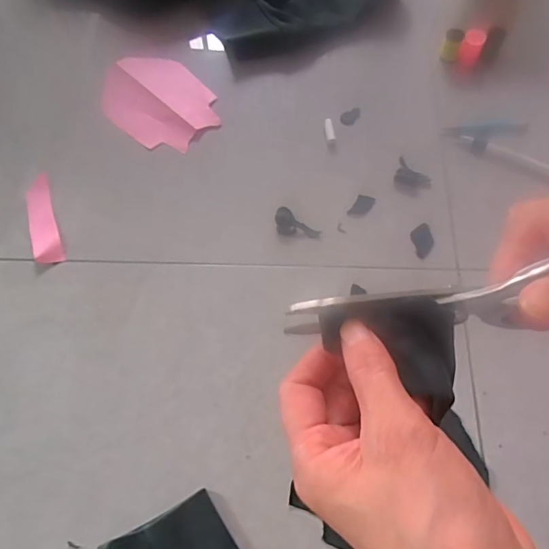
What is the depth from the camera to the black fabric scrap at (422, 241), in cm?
47.0
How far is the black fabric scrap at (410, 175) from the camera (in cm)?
50.0
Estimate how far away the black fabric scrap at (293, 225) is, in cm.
47.6
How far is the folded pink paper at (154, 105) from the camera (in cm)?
54.1
